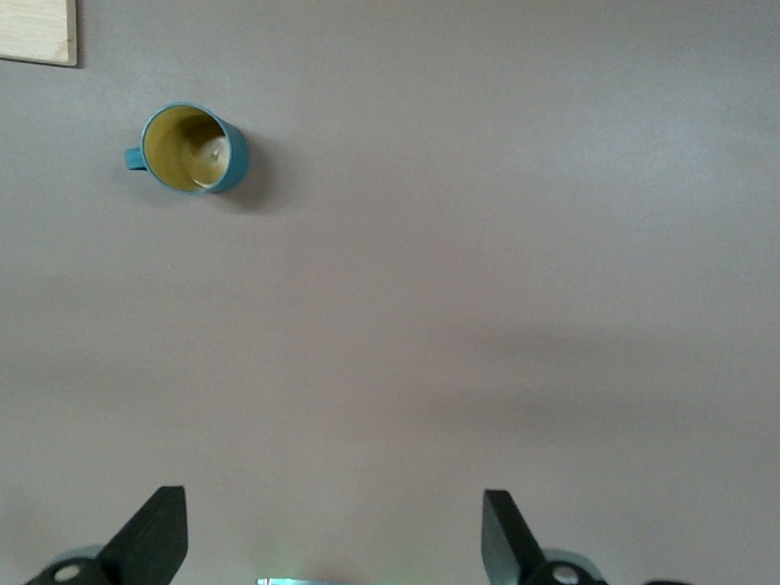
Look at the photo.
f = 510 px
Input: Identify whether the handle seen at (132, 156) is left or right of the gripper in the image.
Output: Hmm, left.
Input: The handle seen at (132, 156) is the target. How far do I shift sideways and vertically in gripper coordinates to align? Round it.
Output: It's 8 inches left and 7 inches up in the gripper's frame.
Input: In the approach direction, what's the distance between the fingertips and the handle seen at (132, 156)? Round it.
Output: 13 inches more.
